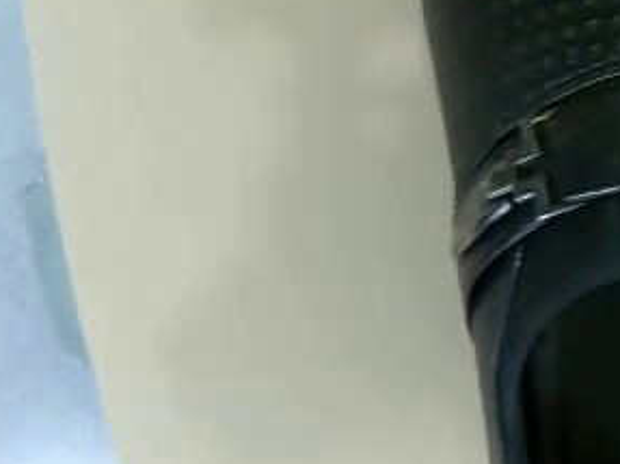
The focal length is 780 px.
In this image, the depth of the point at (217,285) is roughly 25.2 cm.
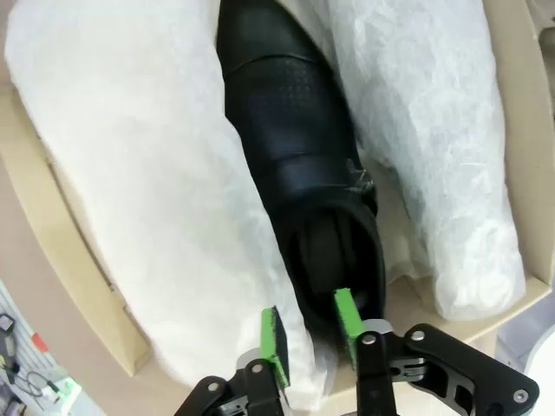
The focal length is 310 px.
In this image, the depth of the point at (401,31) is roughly 14.4 cm.
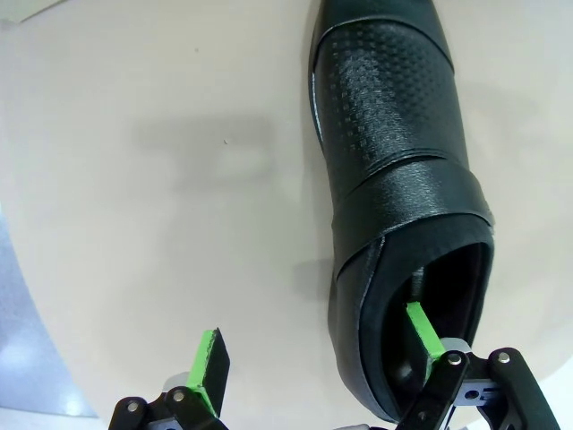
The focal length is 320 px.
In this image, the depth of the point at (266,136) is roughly 17.5 cm.
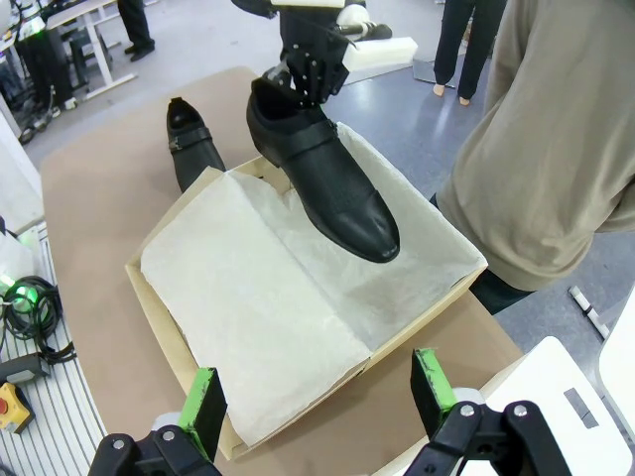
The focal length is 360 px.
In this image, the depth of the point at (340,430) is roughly 41.9 cm.
